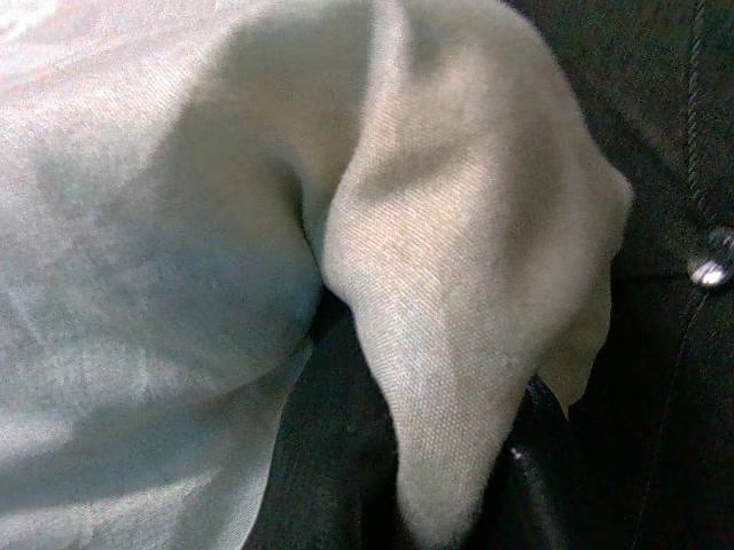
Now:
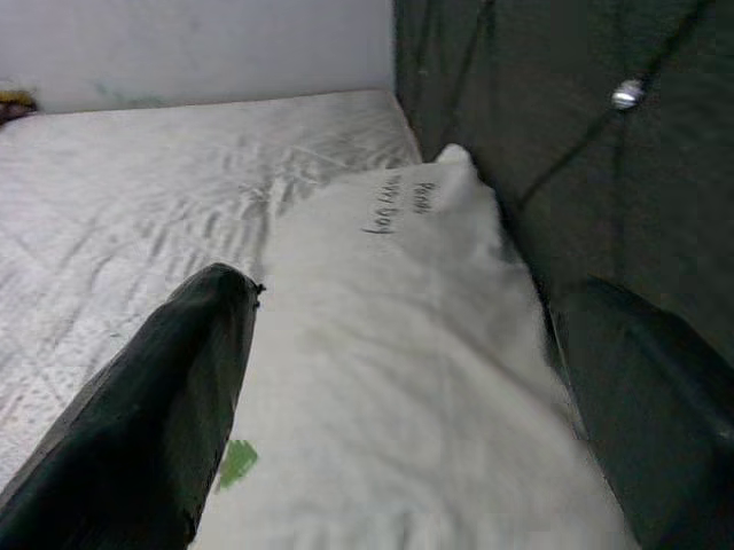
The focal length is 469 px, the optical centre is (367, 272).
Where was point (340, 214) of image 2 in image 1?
out of view
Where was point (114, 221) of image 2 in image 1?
out of view
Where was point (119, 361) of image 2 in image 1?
on the gripper
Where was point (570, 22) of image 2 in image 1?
out of view
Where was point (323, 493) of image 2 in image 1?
out of view
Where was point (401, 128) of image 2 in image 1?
out of view
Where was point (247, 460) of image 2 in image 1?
out of view
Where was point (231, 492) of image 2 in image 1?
out of view
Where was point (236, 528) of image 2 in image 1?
out of view
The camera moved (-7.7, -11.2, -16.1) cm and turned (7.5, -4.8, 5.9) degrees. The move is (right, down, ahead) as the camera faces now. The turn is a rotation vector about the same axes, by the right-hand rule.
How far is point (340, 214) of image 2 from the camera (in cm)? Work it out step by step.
Match in image 1: out of view, so can't triangulate
Depth ~ 54.6 cm
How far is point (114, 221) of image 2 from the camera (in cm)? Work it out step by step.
Match in image 1: out of view, so can't triangulate
Depth ~ 89.2 cm
